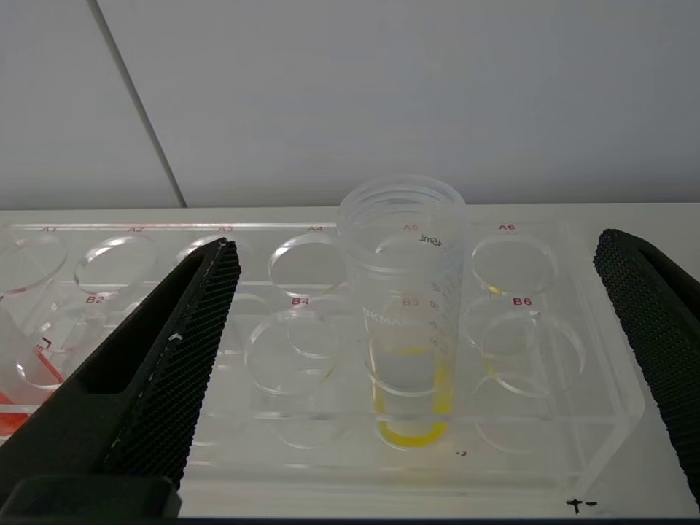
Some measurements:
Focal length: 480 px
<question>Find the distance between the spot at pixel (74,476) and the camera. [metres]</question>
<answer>0.063 m or so.</answer>
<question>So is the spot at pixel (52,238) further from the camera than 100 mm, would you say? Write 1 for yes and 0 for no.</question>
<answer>1</answer>
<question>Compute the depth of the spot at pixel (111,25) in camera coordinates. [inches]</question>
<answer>I'd say 9.9 in.</answer>
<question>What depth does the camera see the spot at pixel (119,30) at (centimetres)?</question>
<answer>Looks like 25.3 cm.</answer>
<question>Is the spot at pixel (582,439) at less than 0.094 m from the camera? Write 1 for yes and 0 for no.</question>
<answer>0</answer>
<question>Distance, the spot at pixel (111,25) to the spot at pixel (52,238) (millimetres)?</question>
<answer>I'd say 114 mm.</answer>
